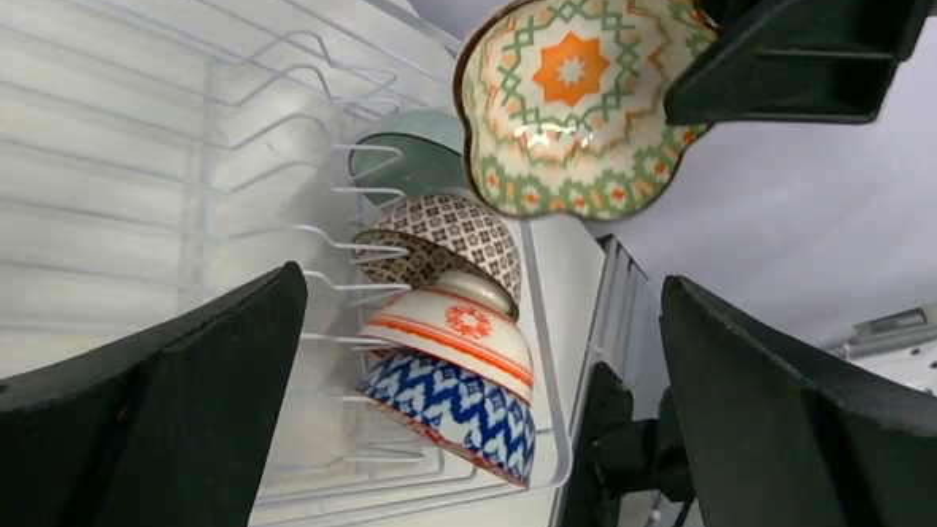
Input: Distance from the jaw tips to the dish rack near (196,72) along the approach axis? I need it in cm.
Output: roughly 24.6 cm
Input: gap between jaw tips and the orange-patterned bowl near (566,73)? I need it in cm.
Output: roughly 9.8 cm
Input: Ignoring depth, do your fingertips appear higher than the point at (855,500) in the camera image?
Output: yes
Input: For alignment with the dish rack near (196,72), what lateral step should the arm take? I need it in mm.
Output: left: 201 mm
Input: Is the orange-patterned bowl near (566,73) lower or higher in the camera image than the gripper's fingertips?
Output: higher
